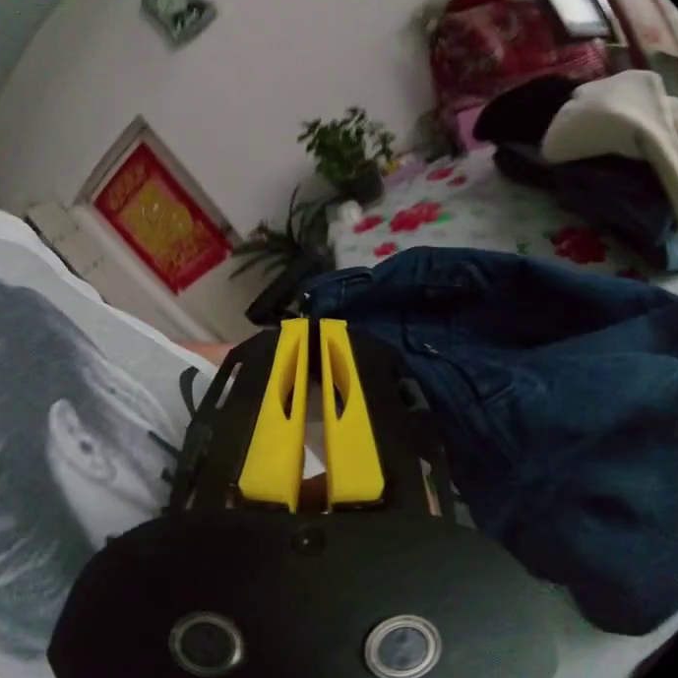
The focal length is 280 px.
[INFO] the spot at pixel column 350, row 131 depth estimate: 96.4 cm
[INFO] the spot at pixel column 374, row 152 depth estimate: 102.4 cm
[INFO] the spot at pixel column 295, row 246 depth estimate: 141.5 cm
